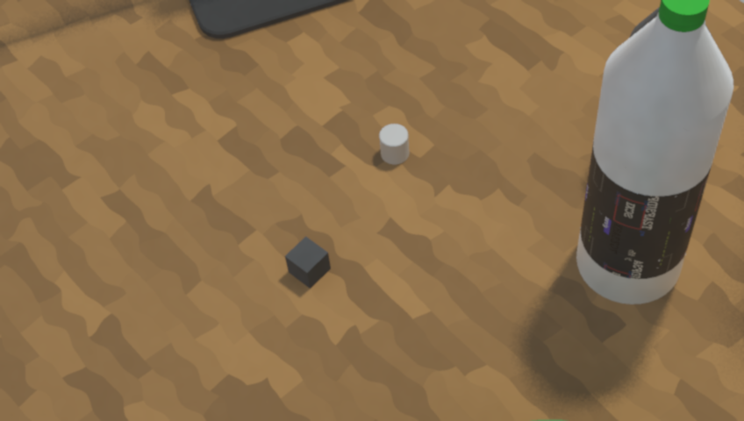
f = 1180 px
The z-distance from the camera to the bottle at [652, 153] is 813 mm.
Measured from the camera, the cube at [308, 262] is 991 mm away.
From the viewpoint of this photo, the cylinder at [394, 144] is 1055 mm away.
